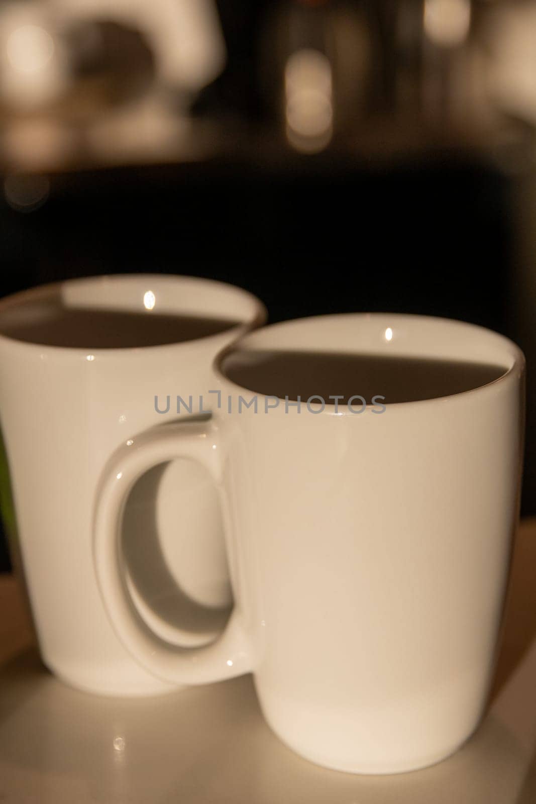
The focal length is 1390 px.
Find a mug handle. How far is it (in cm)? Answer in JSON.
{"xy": [112, 572], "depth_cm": 38.1}
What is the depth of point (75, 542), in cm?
40.4
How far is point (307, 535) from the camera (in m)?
0.359
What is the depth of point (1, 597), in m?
0.473
